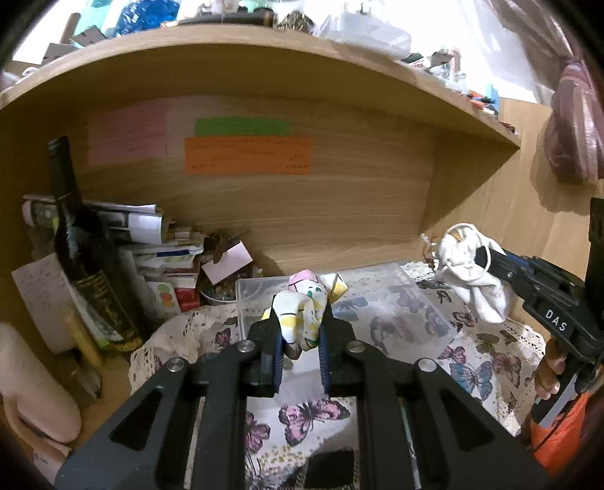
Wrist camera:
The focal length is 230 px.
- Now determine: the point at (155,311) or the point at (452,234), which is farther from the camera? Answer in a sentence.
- For the point at (155,311) versus the point at (452,234), the deeper object is the point at (155,311).
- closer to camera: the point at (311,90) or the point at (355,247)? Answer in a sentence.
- Of the point at (311,90) and the point at (355,247), the lower depth value goes to the point at (311,90).
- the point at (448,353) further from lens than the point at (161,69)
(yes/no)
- yes
